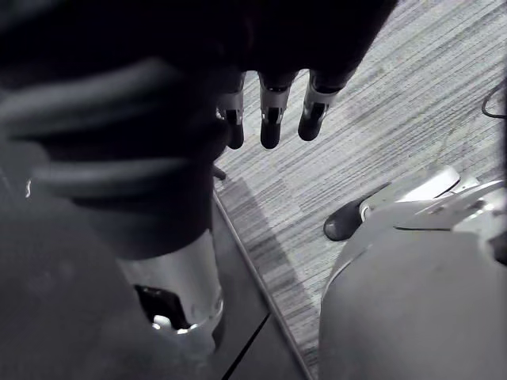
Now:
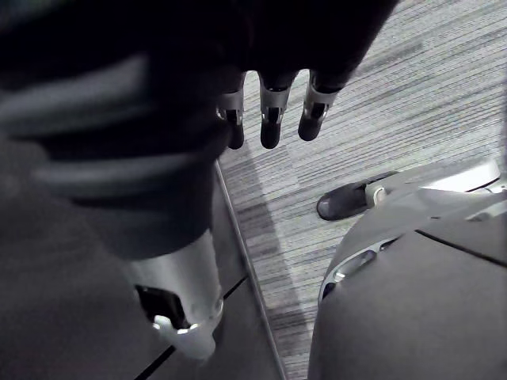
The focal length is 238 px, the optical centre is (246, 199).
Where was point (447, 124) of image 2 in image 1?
[426, 131]
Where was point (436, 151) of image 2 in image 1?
[423, 157]
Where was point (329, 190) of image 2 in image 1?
[331, 212]
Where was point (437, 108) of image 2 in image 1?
[412, 119]
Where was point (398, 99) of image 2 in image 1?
[374, 118]
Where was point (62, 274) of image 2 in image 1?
[111, 335]
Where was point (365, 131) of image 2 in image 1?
[352, 152]
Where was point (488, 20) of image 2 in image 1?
[437, 35]
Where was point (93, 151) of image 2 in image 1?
on the gripper
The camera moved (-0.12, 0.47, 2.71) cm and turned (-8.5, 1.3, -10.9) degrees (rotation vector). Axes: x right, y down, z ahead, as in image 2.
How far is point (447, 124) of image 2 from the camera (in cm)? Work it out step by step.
In image 1: (426, 131)
Lens distortion: small
With the camera's turn undone = (426, 131) rotated by (8.5, -1.3, 10.9) degrees = (438, 129)
Shift in x = 438 - 447 = -9 px, too small to triangulate
Depth: about 50.4 cm
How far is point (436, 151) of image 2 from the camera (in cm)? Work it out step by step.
In image 1: (423, 157)
Lens distortion: small
With the camera's turn undone = (423, 157) rotated by (8.5, -1.3, 10.9) degrees = (427, 155)
Shift in x = 427 - 436 = -9 px, too small to triangulate
Depth: about 50.7 cm
